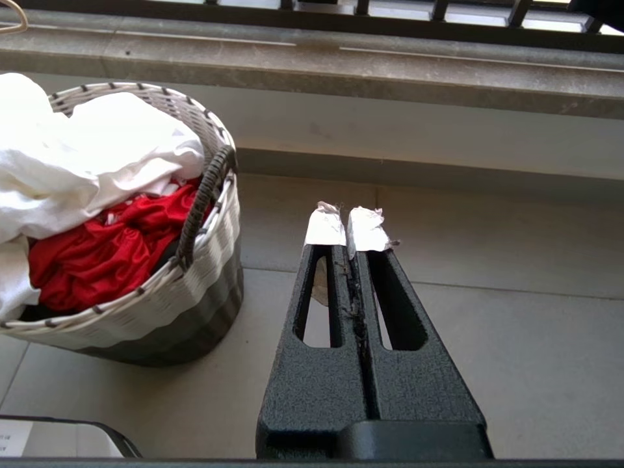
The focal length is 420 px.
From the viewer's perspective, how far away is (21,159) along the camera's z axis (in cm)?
38.6

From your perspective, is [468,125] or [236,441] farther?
[468,125]

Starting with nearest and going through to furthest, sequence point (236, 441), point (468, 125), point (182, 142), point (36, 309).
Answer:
point (36, 309), point (182, 142), point (236, 441), point (468, 125)

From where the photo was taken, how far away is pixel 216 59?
70.7 centimetres

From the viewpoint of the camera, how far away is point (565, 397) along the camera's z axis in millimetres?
698

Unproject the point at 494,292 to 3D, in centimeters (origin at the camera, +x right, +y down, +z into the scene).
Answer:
(33.8, 10.7, 79.0)

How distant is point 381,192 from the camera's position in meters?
0.91

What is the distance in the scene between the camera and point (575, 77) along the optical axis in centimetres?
70.5

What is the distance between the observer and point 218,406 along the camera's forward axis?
0.67 meters

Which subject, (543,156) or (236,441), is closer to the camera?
(236,441)

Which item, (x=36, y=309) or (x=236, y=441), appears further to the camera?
(x=236, y=441)

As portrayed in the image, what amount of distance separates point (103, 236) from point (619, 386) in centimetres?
81.4

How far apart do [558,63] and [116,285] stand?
2.487 ft

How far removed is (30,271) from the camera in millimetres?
410

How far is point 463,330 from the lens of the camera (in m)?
0.75

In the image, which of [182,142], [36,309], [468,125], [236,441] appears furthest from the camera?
[468,125]

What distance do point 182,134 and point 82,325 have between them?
0.24m

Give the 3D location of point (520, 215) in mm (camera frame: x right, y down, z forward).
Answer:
(428, -39, 879)

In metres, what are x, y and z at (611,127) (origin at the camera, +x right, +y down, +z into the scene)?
(0.524, -0.186, 0.747)

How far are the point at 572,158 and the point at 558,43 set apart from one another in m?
0.23

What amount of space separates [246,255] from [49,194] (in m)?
0.45

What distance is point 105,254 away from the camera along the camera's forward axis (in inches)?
16.43

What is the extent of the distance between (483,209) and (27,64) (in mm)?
892
